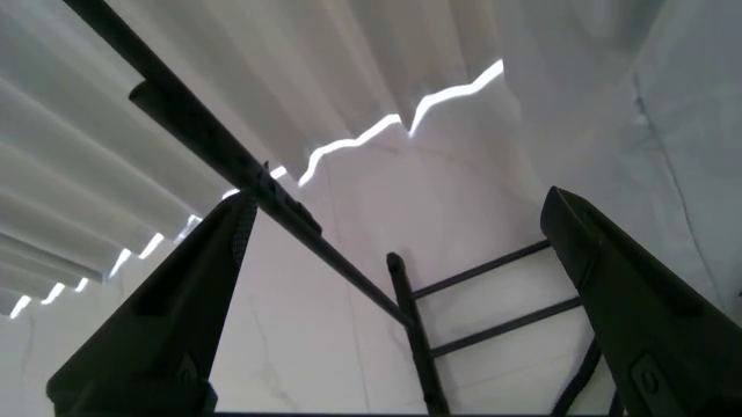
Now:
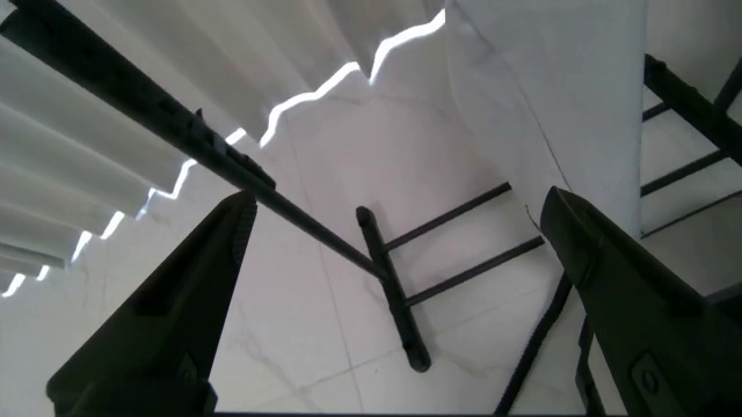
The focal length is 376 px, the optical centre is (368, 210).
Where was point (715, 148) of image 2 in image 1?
out of view
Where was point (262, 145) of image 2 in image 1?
[301, 184]
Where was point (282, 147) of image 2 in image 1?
[319, 188]
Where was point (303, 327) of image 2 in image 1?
[325, 367]
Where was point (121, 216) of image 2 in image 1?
[160, 238]
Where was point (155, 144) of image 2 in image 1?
[202, 174]
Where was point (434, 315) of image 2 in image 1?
[458, 370]
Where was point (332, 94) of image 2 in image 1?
[371, 142]
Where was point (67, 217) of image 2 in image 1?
[110, 234]
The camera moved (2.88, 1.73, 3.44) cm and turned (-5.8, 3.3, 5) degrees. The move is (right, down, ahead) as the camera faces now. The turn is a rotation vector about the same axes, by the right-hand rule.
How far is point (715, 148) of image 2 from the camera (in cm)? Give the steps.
Match in image 1: out of view, so can't triangulate
Depth ≈ 71.3 cm
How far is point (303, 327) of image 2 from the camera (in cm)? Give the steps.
Match in image 1: (325, 367)
Lens distortion: small
Without the rotation = (325, 367) rotated by (5.8, -3.3, -5) degrees = (317, 329)
Parallax in x = 317 - 303 = 14 px
Pixels from centre = 317 - 368 = -51 px
Depth = (focal length * move right - pixels from centre * move ahead) / parallax = (376 * 2.88 - (-51) * 3.44) / 14 = (1082.88 - (-175.44)) / 14 = 1258.32 / 14 = 89.9 cm
